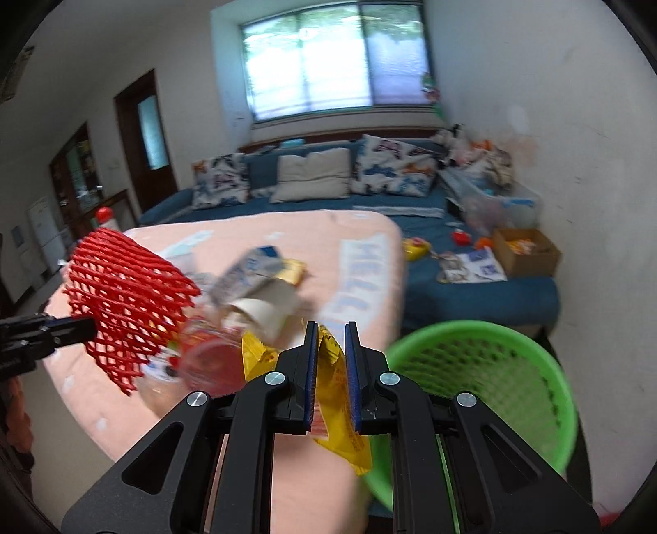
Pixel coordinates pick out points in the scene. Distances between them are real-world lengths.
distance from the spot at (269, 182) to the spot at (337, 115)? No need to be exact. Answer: 3 feet
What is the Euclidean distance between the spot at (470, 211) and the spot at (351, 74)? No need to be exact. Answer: 7 feet
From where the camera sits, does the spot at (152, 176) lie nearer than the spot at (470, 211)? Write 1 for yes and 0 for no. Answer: 0
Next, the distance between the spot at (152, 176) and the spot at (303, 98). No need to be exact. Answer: 7 feet
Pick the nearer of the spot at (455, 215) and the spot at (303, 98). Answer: The spot at (455, 215)
